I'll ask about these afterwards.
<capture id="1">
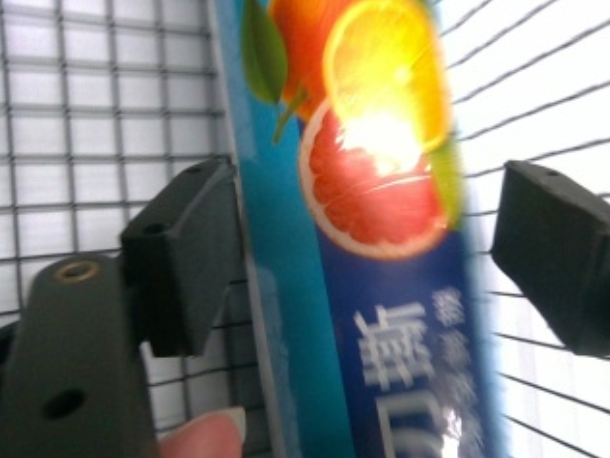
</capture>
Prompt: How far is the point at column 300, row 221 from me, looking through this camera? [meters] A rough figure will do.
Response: Measured from the camera, the point at column 300, row 221 is 0.12 metres away.

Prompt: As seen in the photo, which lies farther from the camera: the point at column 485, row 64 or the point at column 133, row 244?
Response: From the camera's viewpoint, the farther of the point at column 485, row 64 and the point at column 133, row 244 is the point at column 485, row 64.

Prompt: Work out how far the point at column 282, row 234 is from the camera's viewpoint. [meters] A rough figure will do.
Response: Measured from the camera, the point at column 282, row 234 is 0.12 metres away.

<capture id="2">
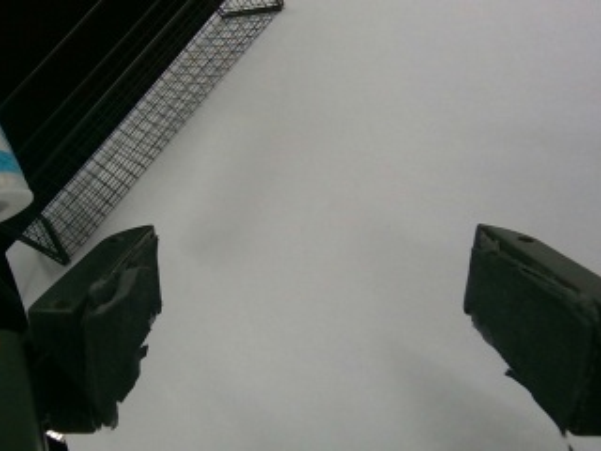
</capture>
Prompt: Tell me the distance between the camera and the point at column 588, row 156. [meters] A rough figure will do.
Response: Relative to the camera, the point at column 588, row 156 sits at a depth of 0.19 metres.

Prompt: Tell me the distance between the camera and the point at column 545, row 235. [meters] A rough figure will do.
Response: The picture puts the point at column 545, row 235 at a depth of 0.18 metres.

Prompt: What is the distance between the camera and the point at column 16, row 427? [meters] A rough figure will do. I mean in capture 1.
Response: The range from the camera to the point at column 16, row 427 is 0.05 metres.

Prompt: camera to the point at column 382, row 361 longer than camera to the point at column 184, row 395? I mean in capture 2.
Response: Nope

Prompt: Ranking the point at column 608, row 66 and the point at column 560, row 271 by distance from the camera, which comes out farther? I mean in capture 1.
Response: Looking at the point at column 608, row 66 and the point at column 560, row 271, the one further back is the point at column 608, row 66.

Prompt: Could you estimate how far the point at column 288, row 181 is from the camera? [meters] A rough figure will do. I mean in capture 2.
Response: In camera coordinates, the point at column 288, row 181 has a depth of 0.29 metres.

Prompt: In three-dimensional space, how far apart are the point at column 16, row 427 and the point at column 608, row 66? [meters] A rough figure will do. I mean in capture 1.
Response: The vector from the point at column 16, row 427 to the point at column 608, row 66 has a length of 0.26 metres.

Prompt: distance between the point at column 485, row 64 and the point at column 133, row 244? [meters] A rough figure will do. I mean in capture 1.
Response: In the real scene, the point at column 485, row 64 and the point at column 133, row 244 are separated by 0.16 metres, point to point.

